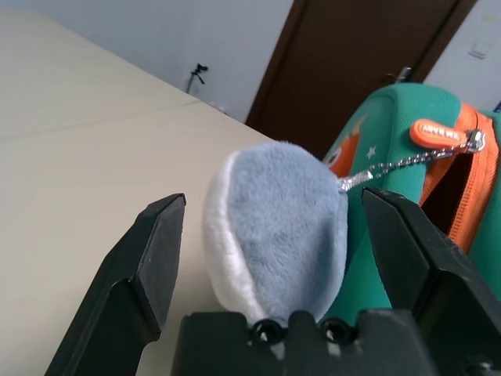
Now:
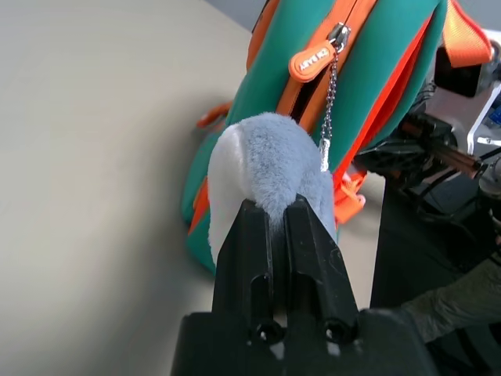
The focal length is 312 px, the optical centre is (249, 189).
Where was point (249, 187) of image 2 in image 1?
moved
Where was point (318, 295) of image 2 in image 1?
on the gripper
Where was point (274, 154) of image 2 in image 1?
moved
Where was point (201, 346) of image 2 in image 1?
on the gripper
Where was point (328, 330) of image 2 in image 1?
on the gripper
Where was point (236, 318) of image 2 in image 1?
on the gripper
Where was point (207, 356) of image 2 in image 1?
on the gripper
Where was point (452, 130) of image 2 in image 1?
out of view
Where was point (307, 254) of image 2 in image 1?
on the gripper
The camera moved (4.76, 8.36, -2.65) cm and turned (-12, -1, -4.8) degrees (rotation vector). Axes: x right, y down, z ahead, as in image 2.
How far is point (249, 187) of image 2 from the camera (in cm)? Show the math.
In image 1: it moved, so can't triangulate
Depth ≈ 11.5 cm
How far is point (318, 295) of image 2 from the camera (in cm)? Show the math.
In image 1: it moves with the camera, so can't triangulate
Depth ≈ 7.2 cm
